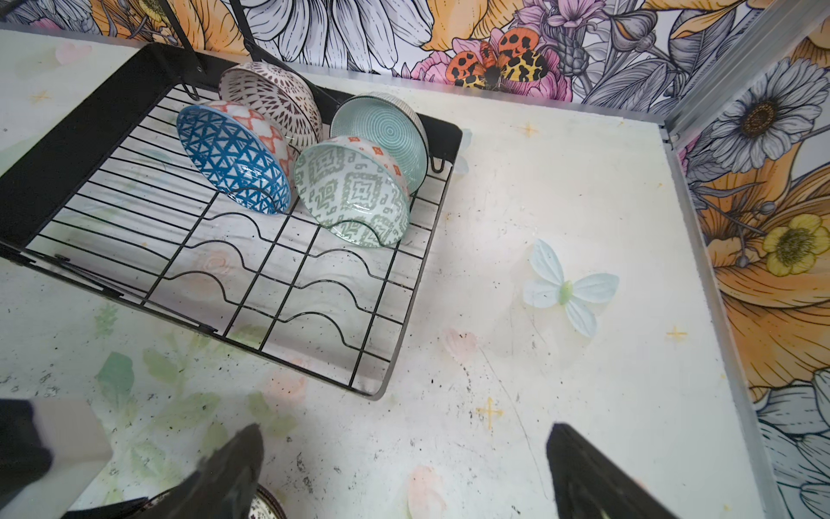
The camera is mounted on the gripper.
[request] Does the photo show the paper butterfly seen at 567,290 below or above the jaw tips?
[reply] Above
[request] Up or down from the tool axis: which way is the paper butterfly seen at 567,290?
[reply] Down
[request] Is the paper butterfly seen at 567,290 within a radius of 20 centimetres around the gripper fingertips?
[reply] No
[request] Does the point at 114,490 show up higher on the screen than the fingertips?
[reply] No
